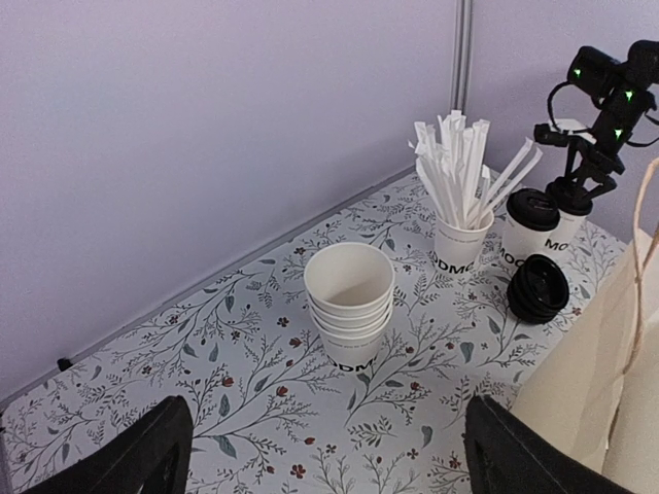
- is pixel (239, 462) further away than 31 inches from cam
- no
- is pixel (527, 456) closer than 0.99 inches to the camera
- no
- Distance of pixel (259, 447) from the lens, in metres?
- 0.35 metres
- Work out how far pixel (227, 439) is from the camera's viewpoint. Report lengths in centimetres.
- 36 centimetres
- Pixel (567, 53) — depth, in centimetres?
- 52 centimetres
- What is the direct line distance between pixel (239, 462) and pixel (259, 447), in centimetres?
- 3 centimetres
